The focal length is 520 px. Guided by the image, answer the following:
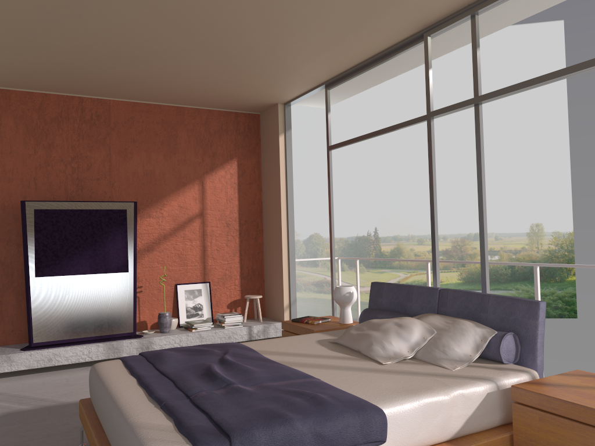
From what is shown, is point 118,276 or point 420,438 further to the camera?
point 118,276

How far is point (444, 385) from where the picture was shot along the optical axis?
2.69 meters

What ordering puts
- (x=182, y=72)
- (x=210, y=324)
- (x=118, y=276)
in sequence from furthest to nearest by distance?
(x=210, y=324)
(x=118, y=276)
(x=182, y=72)

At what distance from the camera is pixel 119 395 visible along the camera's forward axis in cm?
270

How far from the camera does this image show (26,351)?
536 cm

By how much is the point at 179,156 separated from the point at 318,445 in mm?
5175

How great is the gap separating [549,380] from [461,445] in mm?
625

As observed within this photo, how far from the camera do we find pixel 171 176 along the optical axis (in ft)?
21.9

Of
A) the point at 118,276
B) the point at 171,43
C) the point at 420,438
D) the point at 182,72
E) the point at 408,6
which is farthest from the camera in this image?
the point at 118,276

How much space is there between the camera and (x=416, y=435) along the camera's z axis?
97.5 inches

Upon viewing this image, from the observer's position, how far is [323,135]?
23.8 m

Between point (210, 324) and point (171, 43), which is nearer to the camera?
point (171, 43)

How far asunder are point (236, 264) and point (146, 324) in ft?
4.59

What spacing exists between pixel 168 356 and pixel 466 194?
21.0m

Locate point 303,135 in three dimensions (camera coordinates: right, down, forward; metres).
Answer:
(0.26, -4.11, 24.04)

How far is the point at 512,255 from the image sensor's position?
2215 centimetres

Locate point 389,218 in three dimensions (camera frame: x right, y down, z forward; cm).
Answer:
(414, -22, 2318)

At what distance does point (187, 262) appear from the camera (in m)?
6.73

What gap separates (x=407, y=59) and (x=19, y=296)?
496 cm

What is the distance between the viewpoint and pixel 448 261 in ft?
17.5

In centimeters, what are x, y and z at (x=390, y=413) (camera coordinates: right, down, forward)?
(44, 90, 242)

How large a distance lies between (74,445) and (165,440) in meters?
1.84

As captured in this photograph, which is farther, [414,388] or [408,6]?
[408,6]
